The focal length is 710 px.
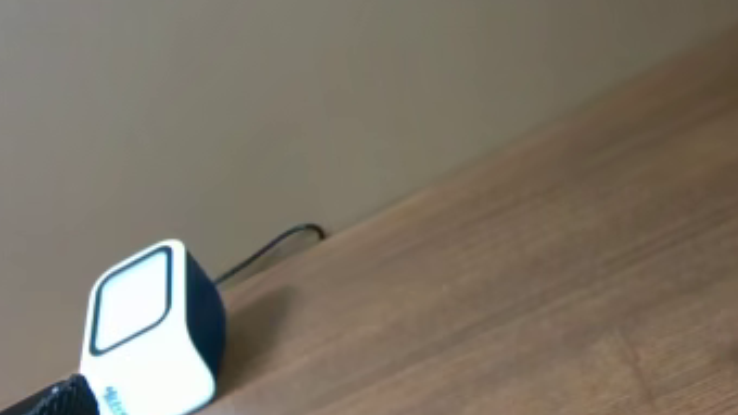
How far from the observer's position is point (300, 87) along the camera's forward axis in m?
0.60

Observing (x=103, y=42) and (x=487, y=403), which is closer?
(x=487, y=403)

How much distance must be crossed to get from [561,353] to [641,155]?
0.19 meters

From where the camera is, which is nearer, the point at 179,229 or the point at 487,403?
the point at 487,403

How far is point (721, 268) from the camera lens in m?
0.36

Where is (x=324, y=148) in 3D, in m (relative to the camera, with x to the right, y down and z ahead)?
(-0.038, -0.052, 0.629)

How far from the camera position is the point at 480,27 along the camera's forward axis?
1.924 feet

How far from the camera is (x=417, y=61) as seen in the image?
0.60 meters

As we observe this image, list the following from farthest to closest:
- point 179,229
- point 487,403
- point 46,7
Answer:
point 179,229 > point 46,7 > point 487,403

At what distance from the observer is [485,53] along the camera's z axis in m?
0.60

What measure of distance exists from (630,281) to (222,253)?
0.39m

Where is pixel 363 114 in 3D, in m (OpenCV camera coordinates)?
(-0.003, -0.082, 0.616)

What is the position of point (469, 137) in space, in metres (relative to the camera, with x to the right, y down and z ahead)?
(0.092, -0.063, 0.629)

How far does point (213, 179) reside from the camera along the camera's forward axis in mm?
637

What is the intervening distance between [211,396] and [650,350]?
1.028 ft

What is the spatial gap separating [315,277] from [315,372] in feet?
0.42

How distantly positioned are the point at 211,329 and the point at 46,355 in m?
0.24

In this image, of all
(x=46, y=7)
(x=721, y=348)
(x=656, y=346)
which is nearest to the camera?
(x=721, y=348)

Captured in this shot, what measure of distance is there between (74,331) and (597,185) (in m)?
0.50

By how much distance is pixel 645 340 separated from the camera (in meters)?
0.35

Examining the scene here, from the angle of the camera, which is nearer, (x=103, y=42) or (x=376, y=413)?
(x=376, y=413)

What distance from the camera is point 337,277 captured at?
58.4 cm

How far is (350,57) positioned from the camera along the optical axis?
1.952ft
